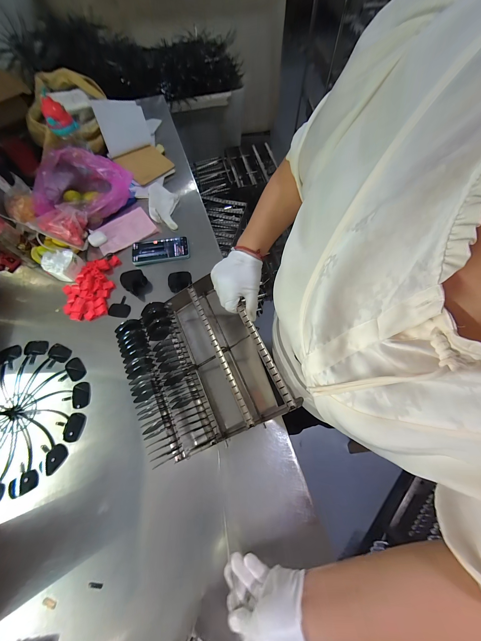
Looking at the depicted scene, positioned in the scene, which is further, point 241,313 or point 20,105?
point 20,105

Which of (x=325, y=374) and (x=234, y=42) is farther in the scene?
(x=234, y=42)

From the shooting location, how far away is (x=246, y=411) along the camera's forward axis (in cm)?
38.5

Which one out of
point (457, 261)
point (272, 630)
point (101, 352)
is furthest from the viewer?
point (101, 352)

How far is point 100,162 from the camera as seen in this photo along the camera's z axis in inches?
25.32

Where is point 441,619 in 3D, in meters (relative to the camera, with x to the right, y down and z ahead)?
(0.210, 0.311, 0.232)

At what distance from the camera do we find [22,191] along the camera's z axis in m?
0.627

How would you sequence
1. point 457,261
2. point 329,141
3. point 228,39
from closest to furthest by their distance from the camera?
point 457,261 < point 329,141 < point 228,39

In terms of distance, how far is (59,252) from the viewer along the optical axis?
61.0 centimetres

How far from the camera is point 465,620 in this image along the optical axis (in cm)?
22.4

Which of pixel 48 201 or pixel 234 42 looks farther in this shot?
pixel 234 42

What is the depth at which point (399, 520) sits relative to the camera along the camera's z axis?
916mm

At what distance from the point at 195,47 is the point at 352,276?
5.111 feet

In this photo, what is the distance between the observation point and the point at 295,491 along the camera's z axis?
0.441m

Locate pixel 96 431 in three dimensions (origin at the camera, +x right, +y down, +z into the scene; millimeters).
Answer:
(-315, 242, 486)

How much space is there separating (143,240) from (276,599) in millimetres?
773

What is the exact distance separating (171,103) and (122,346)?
1171 mm

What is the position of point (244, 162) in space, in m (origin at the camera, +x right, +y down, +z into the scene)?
(0.020, -0.880, 1.236)

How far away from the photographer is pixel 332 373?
244 millimetres

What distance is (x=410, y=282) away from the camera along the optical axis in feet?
0.588

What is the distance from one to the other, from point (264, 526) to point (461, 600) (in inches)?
11.72

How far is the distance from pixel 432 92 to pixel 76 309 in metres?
0.719

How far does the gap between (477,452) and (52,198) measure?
1.072 m
